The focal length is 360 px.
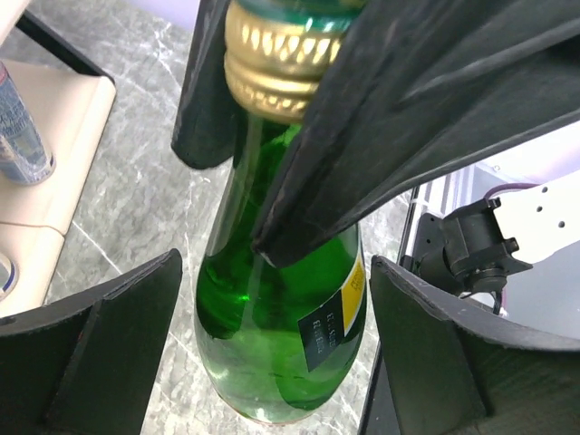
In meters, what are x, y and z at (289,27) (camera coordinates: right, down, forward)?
(0.000, -0.027, 0.049)

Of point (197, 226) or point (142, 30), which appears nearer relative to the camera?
point (197, 226)

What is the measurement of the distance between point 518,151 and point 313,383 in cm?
65.8

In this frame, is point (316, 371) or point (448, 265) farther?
point (448, 265)

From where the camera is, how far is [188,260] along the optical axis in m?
0.413

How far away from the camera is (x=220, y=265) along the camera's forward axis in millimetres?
96

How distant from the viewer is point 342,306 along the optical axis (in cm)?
9.8

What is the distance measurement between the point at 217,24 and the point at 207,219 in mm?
393

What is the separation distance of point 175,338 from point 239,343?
297mm

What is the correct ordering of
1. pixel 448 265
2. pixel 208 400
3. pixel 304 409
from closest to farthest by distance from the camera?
pixel 304 409
pixel 208 400
pixel 448 265

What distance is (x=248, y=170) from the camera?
0.238ft

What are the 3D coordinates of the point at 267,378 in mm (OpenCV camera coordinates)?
(-7, 49, 110)

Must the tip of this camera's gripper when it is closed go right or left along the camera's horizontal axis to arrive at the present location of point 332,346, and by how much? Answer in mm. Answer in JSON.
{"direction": "right", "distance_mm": 19}

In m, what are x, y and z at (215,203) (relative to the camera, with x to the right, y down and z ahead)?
(-0.095, -0.021, 0.458)

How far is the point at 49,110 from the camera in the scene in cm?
43.3

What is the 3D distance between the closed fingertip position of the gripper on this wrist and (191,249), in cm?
29.2

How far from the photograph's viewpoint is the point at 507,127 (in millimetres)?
71

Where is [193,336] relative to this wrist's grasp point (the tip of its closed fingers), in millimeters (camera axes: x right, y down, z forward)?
(-95, 106, 225)

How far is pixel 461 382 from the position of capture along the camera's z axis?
0.228ft

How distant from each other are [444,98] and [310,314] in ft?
0.198

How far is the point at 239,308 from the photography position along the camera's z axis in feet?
0.320

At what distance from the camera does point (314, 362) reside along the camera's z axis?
0.350ft

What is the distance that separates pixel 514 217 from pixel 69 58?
55.1 cm

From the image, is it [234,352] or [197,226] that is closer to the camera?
[234,352]

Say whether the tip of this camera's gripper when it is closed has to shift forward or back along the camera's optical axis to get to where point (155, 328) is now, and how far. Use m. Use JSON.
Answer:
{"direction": "back", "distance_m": 0.026}

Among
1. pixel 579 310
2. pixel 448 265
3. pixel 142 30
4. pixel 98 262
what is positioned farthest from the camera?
pixel 142 30
